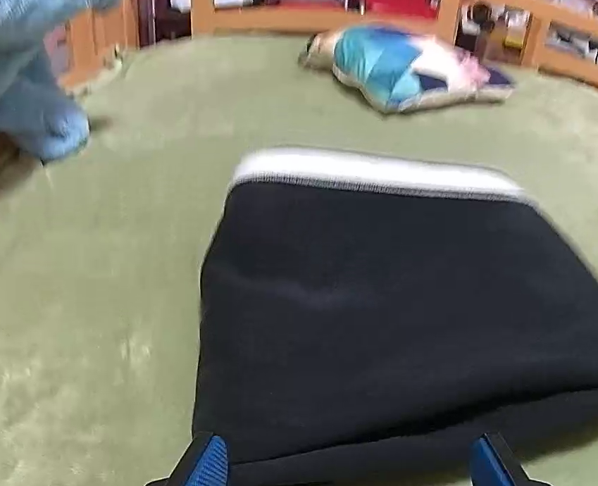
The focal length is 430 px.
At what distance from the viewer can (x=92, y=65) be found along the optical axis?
3.076 ft

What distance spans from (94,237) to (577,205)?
1.990 ft

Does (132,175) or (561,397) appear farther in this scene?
(132,175)

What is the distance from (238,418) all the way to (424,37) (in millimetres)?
851

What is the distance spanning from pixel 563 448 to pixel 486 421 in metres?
0.087

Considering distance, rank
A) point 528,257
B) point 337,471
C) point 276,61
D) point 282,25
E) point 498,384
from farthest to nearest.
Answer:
1. point 282,25
2. point 276,61
3. point 528,257
4. point 498,384
5. point 337,471

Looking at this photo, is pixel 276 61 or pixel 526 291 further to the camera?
pixel 276 61

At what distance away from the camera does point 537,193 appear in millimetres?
529

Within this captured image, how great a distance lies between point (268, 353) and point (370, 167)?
0.700 ft

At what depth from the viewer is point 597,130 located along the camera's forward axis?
81.8 centimetres

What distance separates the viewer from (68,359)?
29.8cm

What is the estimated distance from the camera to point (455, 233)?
33.6 cm

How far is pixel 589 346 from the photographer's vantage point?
245 millimetres

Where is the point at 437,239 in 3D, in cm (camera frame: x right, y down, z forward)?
(10.8, -0.5, 33.0)

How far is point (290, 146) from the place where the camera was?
0.588 metres

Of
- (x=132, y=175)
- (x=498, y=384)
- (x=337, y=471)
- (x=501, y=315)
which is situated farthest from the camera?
(x=132, y=175)

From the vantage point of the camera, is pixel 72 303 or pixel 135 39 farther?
pixel 135 39

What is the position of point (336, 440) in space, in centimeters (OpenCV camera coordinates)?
(1.8, 9.8, 19.9)

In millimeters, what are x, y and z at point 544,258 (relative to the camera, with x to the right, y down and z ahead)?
(202, 6, 320)

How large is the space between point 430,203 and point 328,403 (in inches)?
8.47

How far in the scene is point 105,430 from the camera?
0.250 m

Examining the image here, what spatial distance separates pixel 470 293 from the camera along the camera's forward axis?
0.286 meters

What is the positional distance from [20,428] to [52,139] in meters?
0.480
